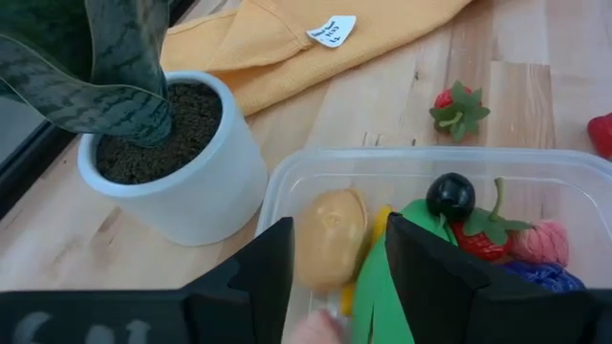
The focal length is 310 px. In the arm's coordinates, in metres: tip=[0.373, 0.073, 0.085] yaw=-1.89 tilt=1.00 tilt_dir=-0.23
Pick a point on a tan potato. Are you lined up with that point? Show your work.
Tan potato: at (329, 236)
Spot straight below the gripper: (345, 282)
Gap right in the image ≈ -0.006 m
Gap up in the image ≈ 0.021 m
Image right, in the arm's axes = (cos(yaw), sin(yaw)) = (cos(-1.89), sin(-1.89)) = (-0.314, -0.949)
Image up, in the arm's axes = (-sin(yaw), cos(yaw)) = (0.949, -0.314)
Move = gap right · image right + gap up · image up = -0.006 · (-0.314, -0.949) + 0.021 · (0.949, -0.314) = (0.022, -0.001) m
Goal = tip + move = (0.373, 0.073) + (0.022, -0.001) = (0.395, 0.072) m
Distance to move = √(0.022² + (-0.001)²) = 0.022 m
Lined up (within 0.02 m)? 0.022 ≥ 0.02, so no
